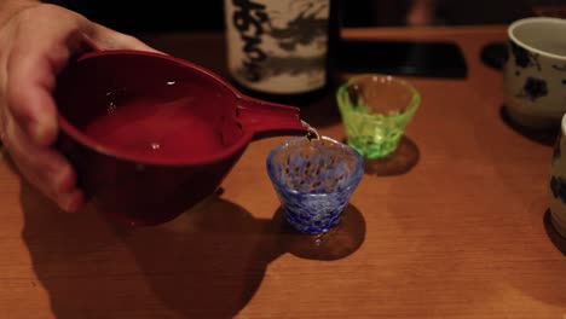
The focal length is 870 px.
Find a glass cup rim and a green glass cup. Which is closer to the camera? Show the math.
Glass cup rim: pixel (295, 192), depth: about 54.2 cm
Green glass cup: pixel (376, 112), depth: about 66.1 cm
Depths: 54.2 < 66.1
Answer: glass cup rim
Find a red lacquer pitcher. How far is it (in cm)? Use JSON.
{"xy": [156, 131], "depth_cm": 54.4}
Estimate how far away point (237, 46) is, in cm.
66.0
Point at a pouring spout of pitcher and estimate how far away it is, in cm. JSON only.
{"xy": [270, 119], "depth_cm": 52.5}
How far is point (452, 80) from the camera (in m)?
0.724
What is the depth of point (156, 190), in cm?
48.8
